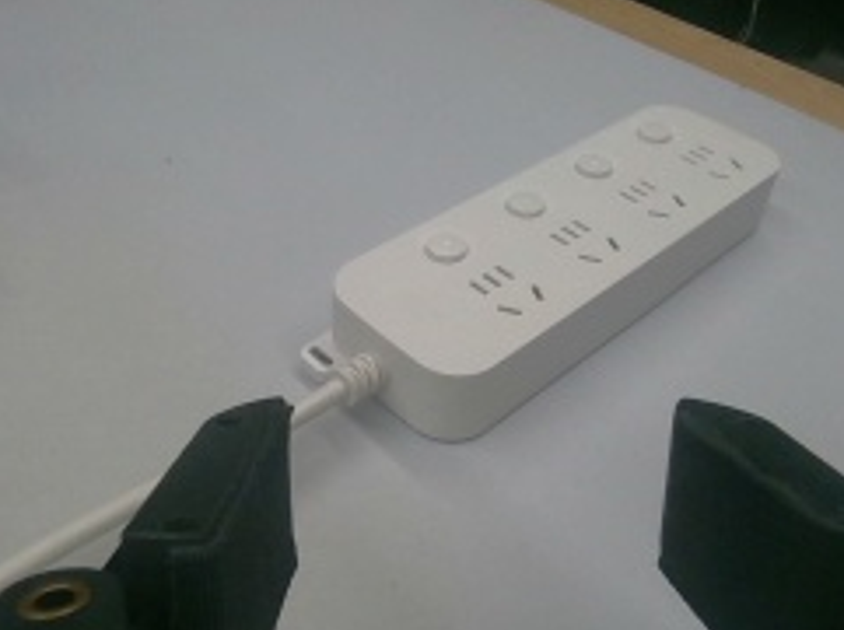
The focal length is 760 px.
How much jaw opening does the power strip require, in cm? 7
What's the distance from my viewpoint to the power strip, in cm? 25
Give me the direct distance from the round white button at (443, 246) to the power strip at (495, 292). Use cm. 3
